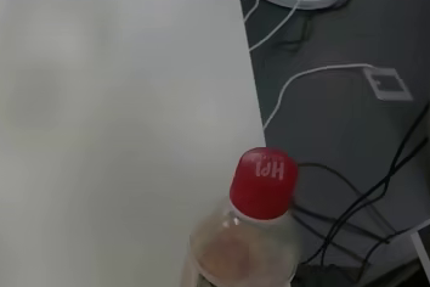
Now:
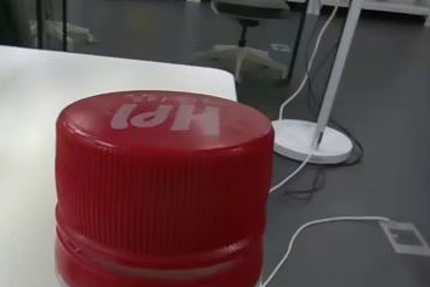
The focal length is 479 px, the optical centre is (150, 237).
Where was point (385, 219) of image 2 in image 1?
[369, 65]
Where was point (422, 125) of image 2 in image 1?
out of view
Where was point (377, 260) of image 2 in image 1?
[359, 108]
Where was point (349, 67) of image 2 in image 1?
out of view
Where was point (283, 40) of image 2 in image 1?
out of view
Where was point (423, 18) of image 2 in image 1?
out of view
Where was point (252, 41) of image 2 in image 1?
out of view
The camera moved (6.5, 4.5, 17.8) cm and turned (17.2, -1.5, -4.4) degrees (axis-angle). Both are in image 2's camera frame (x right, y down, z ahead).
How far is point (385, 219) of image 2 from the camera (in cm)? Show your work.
In image 1: (369, 65)
Lens distortion: small
Corrected for the turn = (369, 65) rotated by (-17.2, 1.5, 4.4) degrees = (379, 231)
Parallax in y = 231 − 219 = 12 px
Pixels from centre = 231 − 237 = -6 px
Depth = (focal length × move down − pixels from centre × move ahead) / parallax = (479 × 4.5 − (-6) × 17.8) / 12 = (2155.5 − (-106.8)) / 12 = 2262.3 / 12 = 188.5 cm
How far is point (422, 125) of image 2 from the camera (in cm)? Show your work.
In image 1: out of view, so can't triangulate
Estimated depth ≈ 282.5 cm
